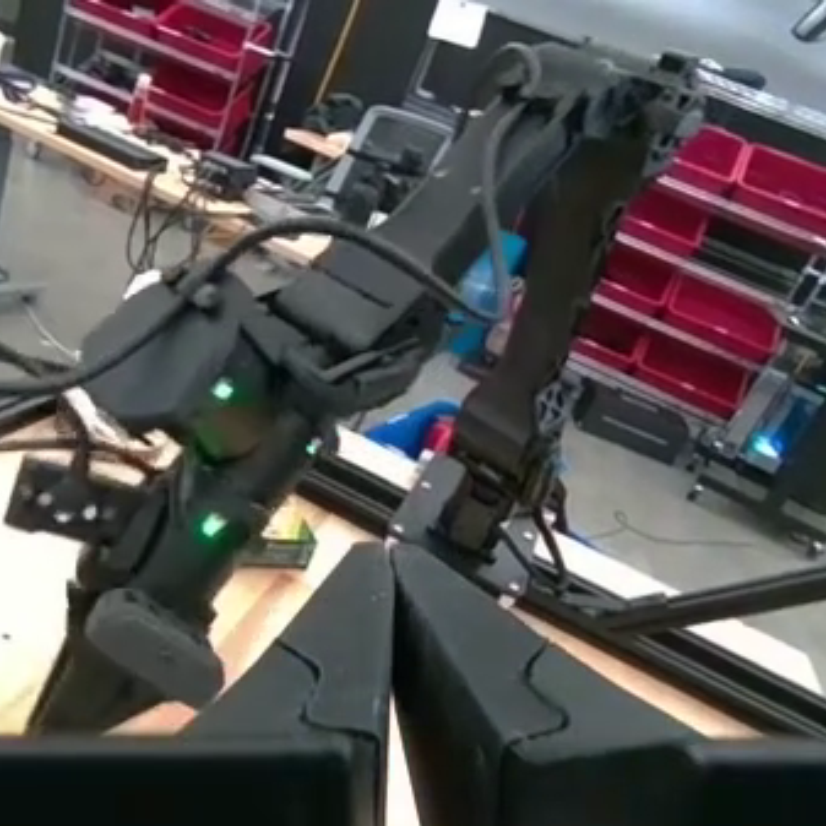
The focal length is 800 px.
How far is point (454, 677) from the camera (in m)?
0.07
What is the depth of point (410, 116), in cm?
277.6
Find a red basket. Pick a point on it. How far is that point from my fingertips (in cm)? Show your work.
Where the fingertips would meet: pixel (391, 587), depth ~ 11.0 cm
Red basket: pixel (712, 314), depth ~ 380.4 cm
Forward = object depth - fingertip depth = 380.4 - 11.0 = 369.4 cm
Right of the fingertips ~ 188.9 cm
Down from the fingertips ~ -66.2 cm
Straight-line distance = sqrt(forward**2 + right**2 + down**2) = sqrt(369.4**2 + 188.9**2 + (-66.2)**2) = 420.1 cm
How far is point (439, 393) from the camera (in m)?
3.52
